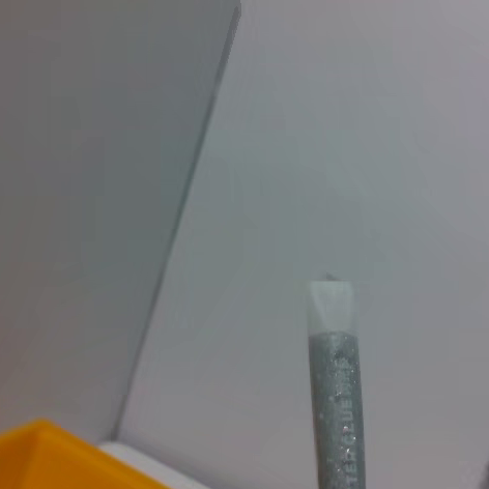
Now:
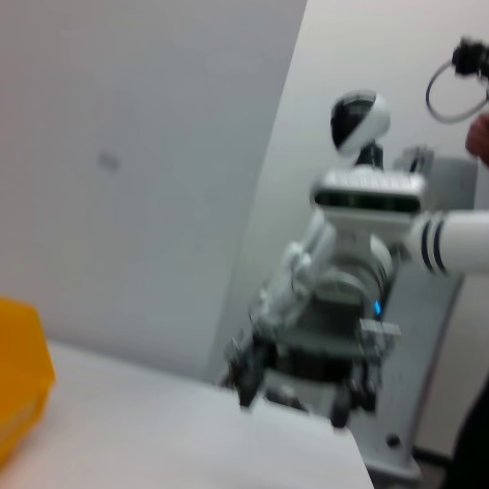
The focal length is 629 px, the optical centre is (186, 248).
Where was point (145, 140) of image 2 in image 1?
[399, 273]
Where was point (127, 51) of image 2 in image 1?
[383, 164]
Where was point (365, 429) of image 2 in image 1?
out of view
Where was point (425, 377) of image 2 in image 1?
out of view
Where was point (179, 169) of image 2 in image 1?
[444, 313]
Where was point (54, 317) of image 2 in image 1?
[267, 478]
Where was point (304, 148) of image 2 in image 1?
out of view
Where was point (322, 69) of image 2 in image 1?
out of view
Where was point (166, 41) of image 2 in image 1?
[435, 153]
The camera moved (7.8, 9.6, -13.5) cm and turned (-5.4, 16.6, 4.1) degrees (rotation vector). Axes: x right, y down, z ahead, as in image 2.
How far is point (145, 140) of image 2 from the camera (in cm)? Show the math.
Match in image 1: (399, 273)
Lens distortion: small
Corrected for the turn = (399, 273) rotated by (5.4, -16.6, -4.1) degrees = (208, 205)
Parallax in y = 205 - 140 = 65 px
Pixels from centre = 205 - 248 = -43 px
Depth = (focal length * move down - pixels from centre * move ahead) / parallax = (629 * 9.6 - (-43) * (-13.5)) / 65 = (6038.4 - 580.5) / 65 = 5457.9 / 65 = 84.0 cm
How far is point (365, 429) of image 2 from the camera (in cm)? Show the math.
Match in image 1: out of view, so can't triangulate
Depth ~ 206.3 cm
